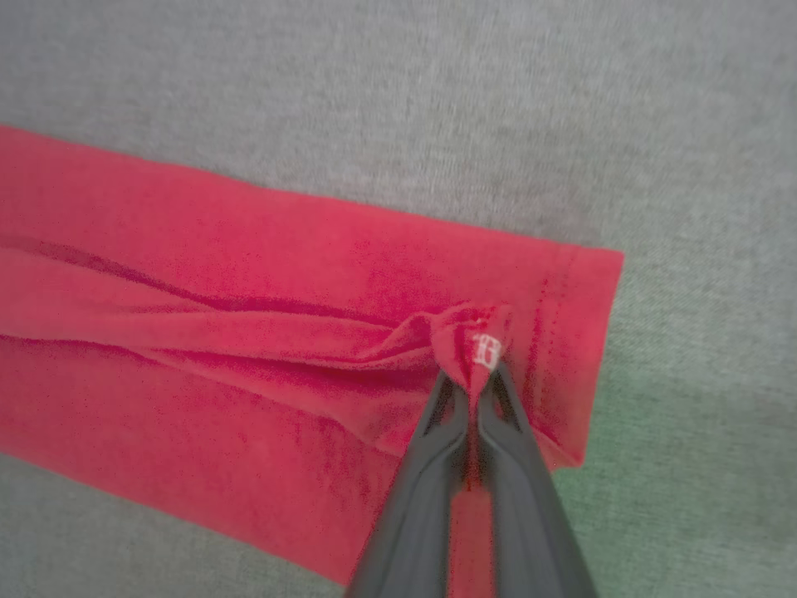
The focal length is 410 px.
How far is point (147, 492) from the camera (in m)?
0.137
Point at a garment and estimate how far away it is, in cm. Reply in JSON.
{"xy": [179, 249], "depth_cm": 14.0}
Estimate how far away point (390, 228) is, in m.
0.132
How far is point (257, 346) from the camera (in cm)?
12.9
